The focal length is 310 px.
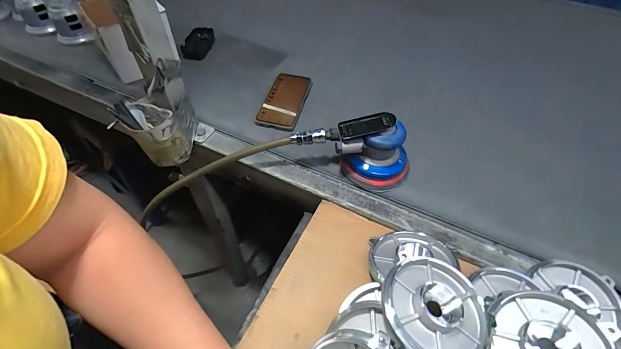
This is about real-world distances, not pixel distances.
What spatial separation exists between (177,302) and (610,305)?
0.51 meters

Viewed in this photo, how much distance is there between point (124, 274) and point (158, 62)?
32.7cm

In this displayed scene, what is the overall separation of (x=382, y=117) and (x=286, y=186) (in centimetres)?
18.9

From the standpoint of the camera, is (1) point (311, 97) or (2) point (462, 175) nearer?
(2) point (462, 175)

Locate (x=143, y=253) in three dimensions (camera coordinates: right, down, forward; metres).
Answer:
(-0.152, 0.072, 0.284)

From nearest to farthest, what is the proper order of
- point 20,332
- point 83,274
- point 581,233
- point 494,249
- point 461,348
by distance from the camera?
1. point 20,332
2. point 83,274
3. point 461,348
4. point 494,249
5. point 581,233

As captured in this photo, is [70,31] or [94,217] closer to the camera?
[94,217]

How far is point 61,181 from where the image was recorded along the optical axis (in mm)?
232

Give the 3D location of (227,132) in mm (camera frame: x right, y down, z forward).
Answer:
(-155, -79, 583)

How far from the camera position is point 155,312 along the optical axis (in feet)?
0.87

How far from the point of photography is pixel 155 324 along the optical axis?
26.2cm

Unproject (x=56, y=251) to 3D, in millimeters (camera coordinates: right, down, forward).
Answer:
(-196, 60, 241)

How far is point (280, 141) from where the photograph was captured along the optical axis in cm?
49.3

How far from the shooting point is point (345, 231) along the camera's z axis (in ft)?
1.52

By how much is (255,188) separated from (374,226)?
0.23m

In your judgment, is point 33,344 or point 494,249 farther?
point 494,249

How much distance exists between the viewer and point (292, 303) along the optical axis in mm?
396

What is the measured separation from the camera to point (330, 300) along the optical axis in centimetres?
39.9

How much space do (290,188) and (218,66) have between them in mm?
416

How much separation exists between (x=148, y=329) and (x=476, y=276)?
37.2 cm

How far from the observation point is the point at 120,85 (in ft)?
2.22

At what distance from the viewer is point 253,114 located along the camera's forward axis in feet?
2.01

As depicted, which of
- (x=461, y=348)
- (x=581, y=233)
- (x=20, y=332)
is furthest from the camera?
(x=581, y=233)
